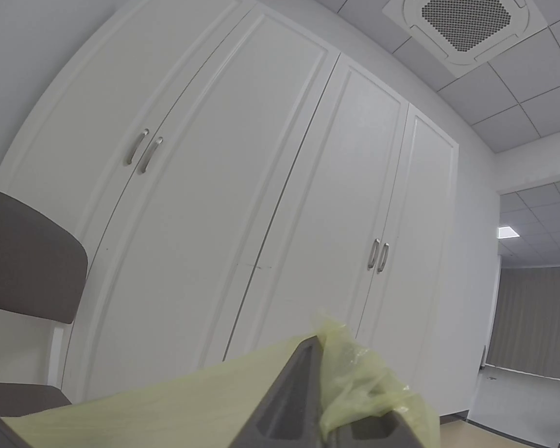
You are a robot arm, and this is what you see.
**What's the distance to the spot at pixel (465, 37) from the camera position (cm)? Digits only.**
126.9

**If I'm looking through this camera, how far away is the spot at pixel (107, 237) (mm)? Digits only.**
588

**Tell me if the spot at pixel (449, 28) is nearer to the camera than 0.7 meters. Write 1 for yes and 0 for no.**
0

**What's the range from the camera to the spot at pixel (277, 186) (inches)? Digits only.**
29.4

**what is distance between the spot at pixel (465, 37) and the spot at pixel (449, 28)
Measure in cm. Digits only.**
14.7

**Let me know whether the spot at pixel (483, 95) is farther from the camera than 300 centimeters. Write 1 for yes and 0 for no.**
0

